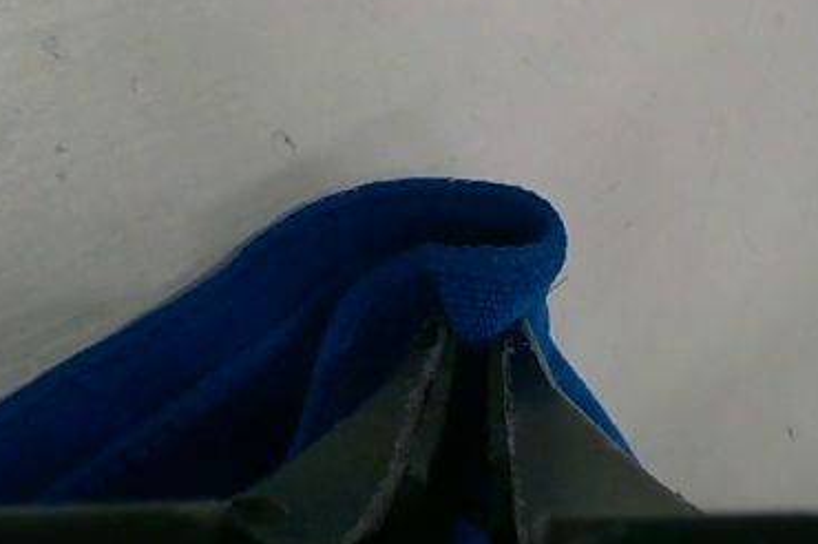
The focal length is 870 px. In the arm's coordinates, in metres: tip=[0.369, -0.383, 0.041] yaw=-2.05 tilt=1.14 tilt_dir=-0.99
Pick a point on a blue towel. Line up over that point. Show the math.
Blue towel: at (213, 388)
Spot straight below the gripper: (376, 316)
Error right in the image ≈ -0.037 m
Error up in the image ≈ -0.009 m
Image right, in the arm's axes = (cos(yaw), sin(yaw)) = (cos(-2.05), sin(-2.05)) = (-0.461, -0.887)
Image up, in the arm's axes = (-sin(yaw), cos(yaw)) = (0.887, -0.461)
Move = error right × image right + error up × image up = -0.037 × (-0.461, -0.887) + (-0.009) × (0.887, -0.461) = (0.009, 0.037) m
New position = tip + move = (0.369, -0.383) + (0.009, 0.037) = (0.378, -0.346) m
Length of the move = √(0.009² + 0.037²) = 0.038 m
Lined up already (within 0.02 m)? 0.038 ≥ 0.02, so no
